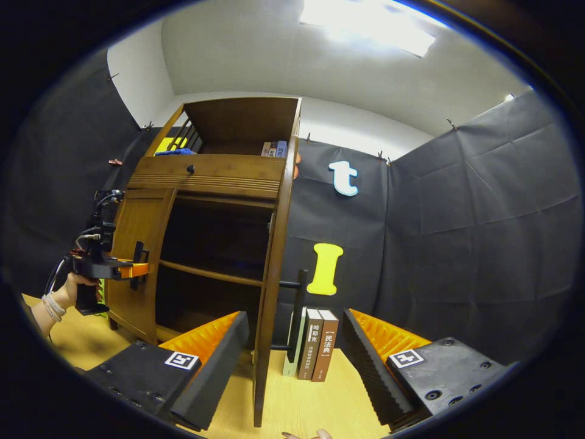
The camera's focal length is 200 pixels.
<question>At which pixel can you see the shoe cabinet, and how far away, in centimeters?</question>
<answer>(207, 174), 52 centimetres</answer>
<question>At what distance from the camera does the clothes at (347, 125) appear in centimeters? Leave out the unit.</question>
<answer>Not in view</answer>
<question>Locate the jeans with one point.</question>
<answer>No jeans in view</answer>
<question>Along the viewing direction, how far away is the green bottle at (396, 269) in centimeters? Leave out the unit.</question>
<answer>Not in this picture</answer>
